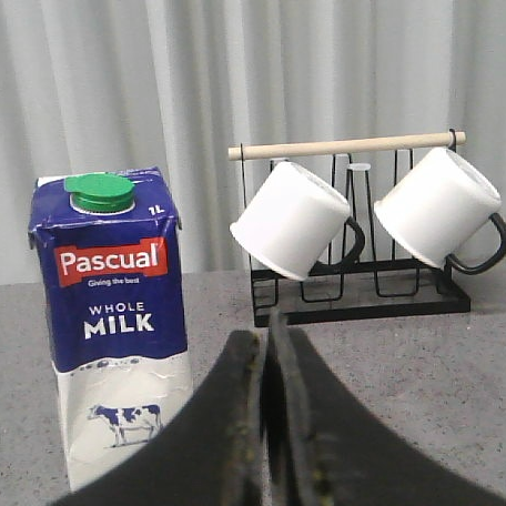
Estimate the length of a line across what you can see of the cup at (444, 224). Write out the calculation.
Physical size ≈ 10.1 cm
Edges: (413, 254), (490, 182)
Size in pixels = √((490 - 413)² + (254 - 182)²) = 105 px
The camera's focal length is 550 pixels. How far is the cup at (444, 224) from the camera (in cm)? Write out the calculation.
Distance = focal length · physical size / size in pixels = 550 · 10.1 / 105 = 52.9 cm
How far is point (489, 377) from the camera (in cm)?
46.1
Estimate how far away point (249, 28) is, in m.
0.639
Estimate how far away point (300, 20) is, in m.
0.657
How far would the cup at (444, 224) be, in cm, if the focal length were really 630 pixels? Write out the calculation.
Distance = focal length · physical size / size in pixels = 630 · 10.1 / 105 = 60.6 cm
